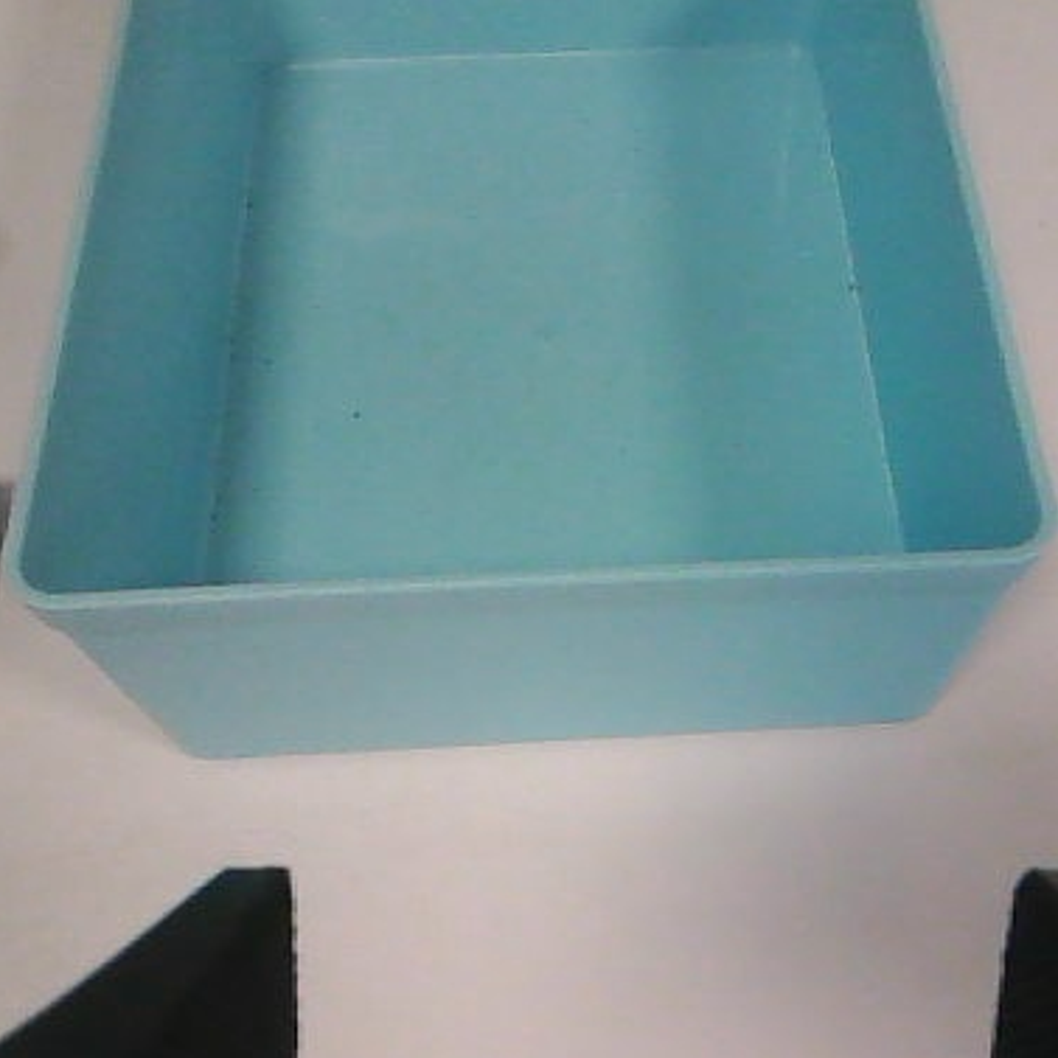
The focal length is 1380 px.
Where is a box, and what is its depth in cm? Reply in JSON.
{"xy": [534, 374], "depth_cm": 46.2}
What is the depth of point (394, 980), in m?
0.372
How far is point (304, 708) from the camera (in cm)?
36.9
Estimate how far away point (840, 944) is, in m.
0.375
